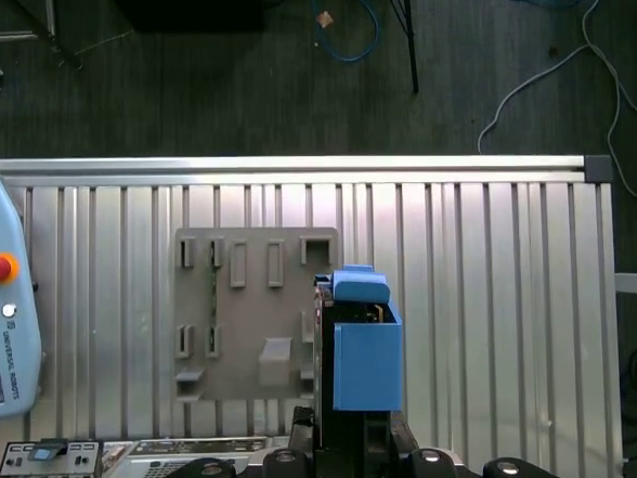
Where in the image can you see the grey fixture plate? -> column 254, row 313
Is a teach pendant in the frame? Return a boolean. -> true
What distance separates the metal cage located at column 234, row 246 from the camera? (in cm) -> not in this picture
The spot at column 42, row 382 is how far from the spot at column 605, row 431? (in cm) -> 73.4
